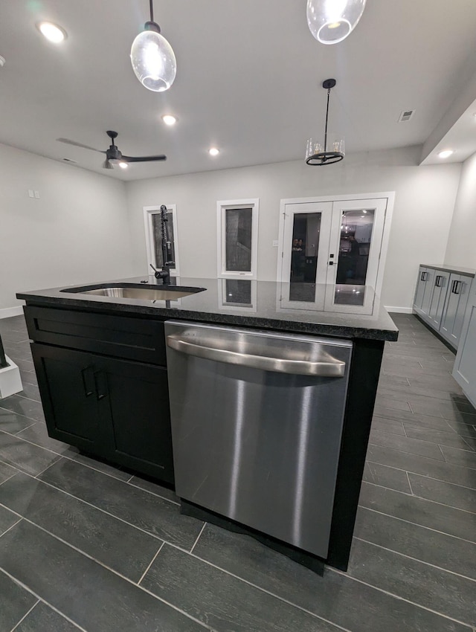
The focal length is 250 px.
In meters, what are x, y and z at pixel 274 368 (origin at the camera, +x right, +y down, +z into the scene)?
(0.11, 0.16, 0.77)

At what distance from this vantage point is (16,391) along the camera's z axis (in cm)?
211

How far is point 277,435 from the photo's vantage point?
0.86 m

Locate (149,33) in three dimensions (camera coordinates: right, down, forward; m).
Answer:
(-0.44, -1.40, 1.25)

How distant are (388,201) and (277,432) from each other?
15.7 ft

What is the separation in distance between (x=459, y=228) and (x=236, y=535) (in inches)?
192

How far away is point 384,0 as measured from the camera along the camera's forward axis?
1.73 meters

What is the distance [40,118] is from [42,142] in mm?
899

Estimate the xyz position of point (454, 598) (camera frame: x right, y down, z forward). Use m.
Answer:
(0.74, 0.96, 0.86)

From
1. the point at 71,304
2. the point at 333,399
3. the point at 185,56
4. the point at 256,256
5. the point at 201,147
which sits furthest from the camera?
the point at 256,256

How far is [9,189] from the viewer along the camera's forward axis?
4.16 meters

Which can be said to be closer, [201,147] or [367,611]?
[367,611]

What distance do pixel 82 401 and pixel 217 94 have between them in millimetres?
3253

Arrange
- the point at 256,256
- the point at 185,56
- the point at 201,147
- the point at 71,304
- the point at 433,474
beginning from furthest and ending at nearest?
the point at 256,256
the point at 201,147
the point at 185,56
the point at 433,474
the point at 71,304

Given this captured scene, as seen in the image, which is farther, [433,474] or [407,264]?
[407,264]

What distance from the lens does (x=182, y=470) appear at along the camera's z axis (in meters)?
1.09

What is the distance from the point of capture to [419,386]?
87.8 inches

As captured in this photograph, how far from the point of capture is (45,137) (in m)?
3.80

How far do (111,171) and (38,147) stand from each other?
1.45 m

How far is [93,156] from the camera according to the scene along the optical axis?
4.52 meters

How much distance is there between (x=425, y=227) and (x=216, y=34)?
4.07 meters

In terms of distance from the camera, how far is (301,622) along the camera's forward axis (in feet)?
2.65

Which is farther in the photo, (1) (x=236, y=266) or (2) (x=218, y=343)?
(1) (x=236, y=266)
